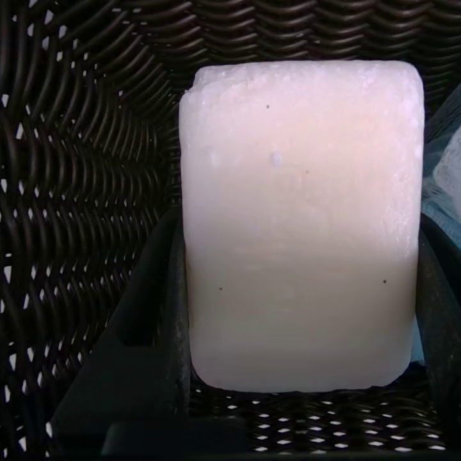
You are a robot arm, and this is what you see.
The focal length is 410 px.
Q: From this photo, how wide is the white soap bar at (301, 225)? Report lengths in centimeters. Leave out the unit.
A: 6.2
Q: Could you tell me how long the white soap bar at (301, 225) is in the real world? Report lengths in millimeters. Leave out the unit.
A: 88
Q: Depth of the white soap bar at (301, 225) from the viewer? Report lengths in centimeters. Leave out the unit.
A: 10.5
